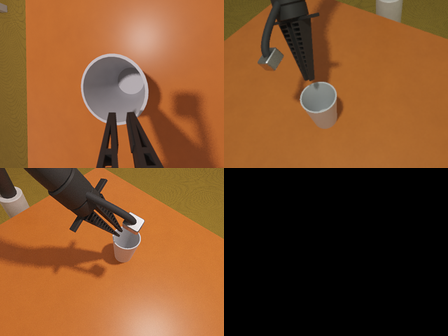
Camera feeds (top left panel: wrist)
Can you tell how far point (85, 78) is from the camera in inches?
It's 5.4 in away.
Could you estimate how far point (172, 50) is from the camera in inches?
Maybe 7.1 in.
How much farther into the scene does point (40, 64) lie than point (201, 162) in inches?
Just about 4.3 in.
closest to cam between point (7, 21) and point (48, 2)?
Point (48, 2), by the look of it.
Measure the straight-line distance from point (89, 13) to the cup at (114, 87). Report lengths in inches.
About 6.1 in apart.
